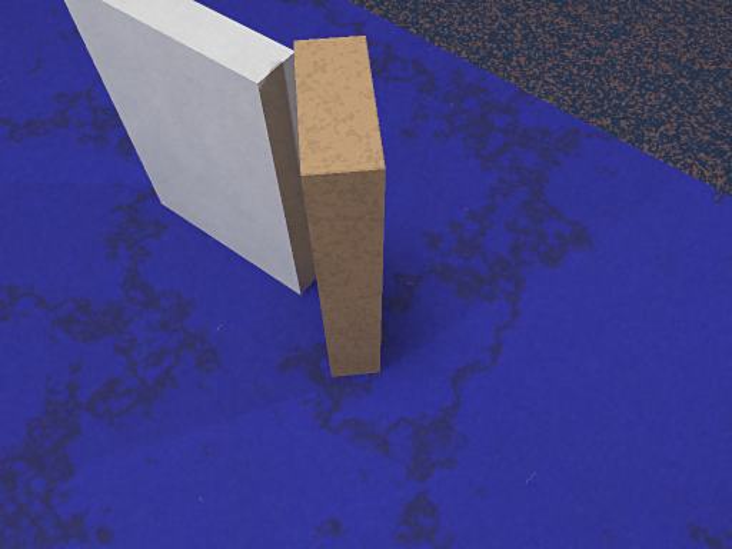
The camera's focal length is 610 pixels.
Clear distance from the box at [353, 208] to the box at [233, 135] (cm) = 0.5
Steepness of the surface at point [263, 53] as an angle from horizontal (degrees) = 0
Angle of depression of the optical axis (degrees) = 59
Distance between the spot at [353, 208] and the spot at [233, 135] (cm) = 12.9
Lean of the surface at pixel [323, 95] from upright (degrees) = 90
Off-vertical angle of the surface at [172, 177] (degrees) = 0
